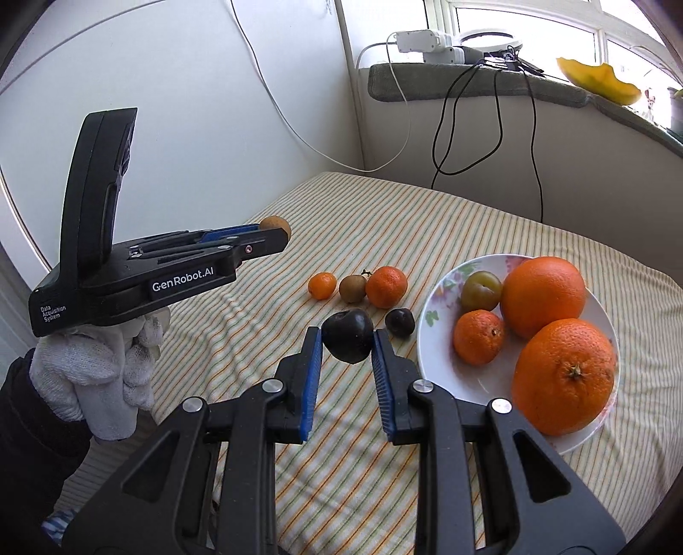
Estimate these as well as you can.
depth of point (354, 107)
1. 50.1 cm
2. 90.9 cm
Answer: 1.
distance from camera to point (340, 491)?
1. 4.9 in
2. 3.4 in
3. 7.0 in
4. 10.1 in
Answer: 1.
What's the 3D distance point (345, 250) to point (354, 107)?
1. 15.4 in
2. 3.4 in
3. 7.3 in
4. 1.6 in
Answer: 1.
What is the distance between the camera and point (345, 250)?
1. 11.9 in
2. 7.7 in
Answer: 1.
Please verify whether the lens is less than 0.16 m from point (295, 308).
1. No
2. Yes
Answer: 1.
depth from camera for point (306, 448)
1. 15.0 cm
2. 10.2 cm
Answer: 1.
